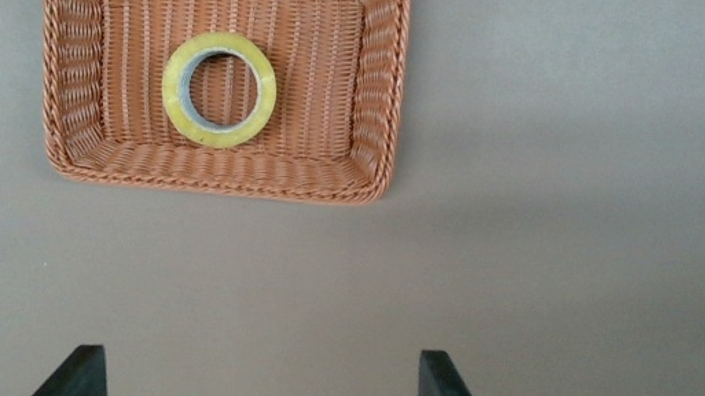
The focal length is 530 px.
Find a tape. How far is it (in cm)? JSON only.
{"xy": [217, 136], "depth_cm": 53.4}
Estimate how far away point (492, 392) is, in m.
0.634
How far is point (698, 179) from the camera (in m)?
0.595
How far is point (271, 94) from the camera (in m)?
0.528
